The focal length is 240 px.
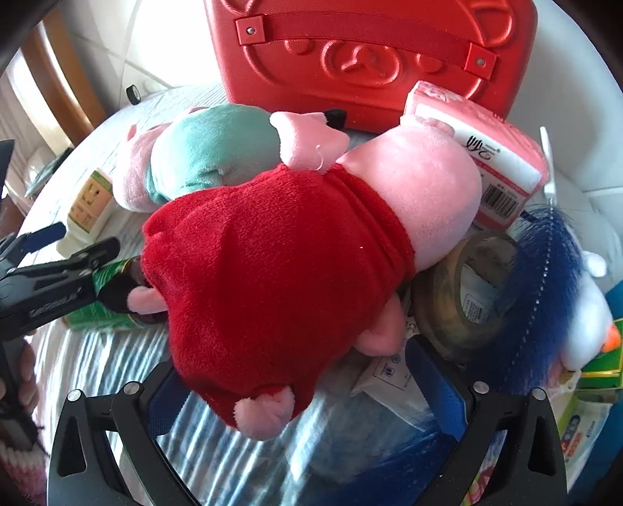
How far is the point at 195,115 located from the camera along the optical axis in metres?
0.133

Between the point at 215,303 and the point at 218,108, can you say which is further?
the point at 218,108

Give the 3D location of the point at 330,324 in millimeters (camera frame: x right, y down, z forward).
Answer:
(8, 21, 80)

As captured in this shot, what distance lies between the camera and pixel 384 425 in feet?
0.371

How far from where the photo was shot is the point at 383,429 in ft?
0.367

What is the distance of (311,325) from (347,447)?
9.4 centimetres

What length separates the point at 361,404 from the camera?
0.395 ft

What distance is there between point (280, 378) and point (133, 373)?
13.8 centimetres

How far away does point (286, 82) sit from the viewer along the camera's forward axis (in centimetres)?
17.6

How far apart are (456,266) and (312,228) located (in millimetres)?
70

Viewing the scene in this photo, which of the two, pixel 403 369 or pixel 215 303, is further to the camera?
pixel 403 369

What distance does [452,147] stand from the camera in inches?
3.41

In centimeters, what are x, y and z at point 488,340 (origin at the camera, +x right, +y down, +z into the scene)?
(8.7, 3.7, 8.8)

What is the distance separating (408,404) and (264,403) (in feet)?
0.304

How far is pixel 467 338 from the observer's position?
0.091m

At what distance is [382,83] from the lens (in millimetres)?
150

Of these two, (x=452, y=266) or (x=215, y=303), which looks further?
(x=452, y=266)

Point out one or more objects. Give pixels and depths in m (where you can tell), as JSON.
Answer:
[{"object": "red dress", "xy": [280, 265], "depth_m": 0.075}, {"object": "tape roll", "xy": [456, 295], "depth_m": 0.093}, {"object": "brown bottle", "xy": [113, 311]}, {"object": "red hard case", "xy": [369, 50]}, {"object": "pink tissue pack", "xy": [494, 164], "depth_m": 0.121}]
